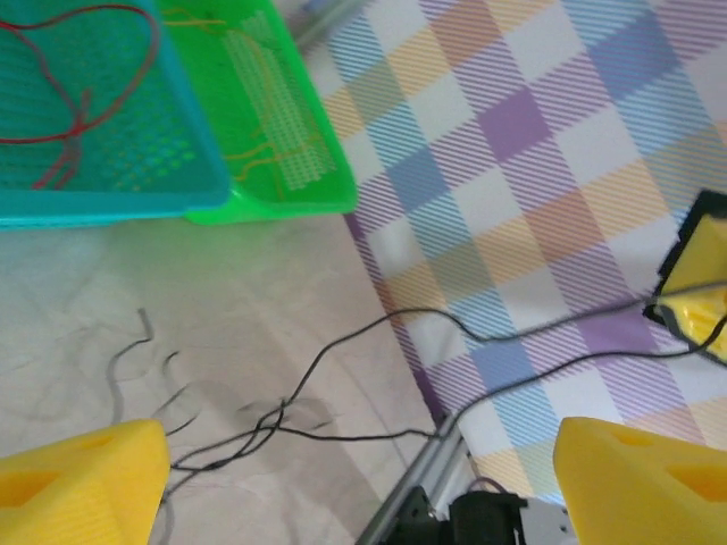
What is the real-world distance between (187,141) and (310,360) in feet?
0.910

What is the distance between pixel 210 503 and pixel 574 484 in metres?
0.327

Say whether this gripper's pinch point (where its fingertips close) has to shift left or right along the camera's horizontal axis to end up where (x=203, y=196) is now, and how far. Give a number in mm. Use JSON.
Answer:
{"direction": "left", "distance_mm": 110}

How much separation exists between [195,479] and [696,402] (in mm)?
677

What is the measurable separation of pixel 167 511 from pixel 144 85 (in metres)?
0.322

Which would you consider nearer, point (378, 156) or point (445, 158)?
point (445, 158)

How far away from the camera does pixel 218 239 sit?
1.547 ft

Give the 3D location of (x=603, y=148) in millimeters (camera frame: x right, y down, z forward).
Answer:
(359, -183, 644)

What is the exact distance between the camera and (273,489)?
39.6cm

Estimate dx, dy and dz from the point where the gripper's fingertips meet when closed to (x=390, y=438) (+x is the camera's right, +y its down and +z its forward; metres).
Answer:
(0.043, 0.183, 0.496)

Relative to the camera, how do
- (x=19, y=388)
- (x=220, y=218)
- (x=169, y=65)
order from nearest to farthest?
(x=19, y=388), (x=169, y=65), (x=220, y=218)

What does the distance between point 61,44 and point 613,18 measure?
0.679 meters

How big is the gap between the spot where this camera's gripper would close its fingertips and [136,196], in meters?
0.235

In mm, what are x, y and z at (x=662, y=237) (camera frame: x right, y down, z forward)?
(433, -51, 625)

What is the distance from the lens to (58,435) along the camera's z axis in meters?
0.275

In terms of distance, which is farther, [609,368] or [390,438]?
[609,368]

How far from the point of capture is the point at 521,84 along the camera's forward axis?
68.2cm

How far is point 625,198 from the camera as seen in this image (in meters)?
0.640

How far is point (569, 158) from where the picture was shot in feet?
2.183

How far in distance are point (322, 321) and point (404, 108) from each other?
41.8cm

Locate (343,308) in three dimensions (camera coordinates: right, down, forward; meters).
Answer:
(-0.019, 0.048, 0.625)

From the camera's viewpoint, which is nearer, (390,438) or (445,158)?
(390,438)

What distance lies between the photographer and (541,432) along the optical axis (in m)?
0.728

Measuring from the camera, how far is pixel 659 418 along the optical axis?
0.654 meters

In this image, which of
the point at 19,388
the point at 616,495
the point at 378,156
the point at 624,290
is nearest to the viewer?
the point at 616,495

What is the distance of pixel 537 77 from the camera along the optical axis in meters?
0.672

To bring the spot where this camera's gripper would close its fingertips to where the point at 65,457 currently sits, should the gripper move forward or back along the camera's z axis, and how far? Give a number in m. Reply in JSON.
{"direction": "back", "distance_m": 0.018}
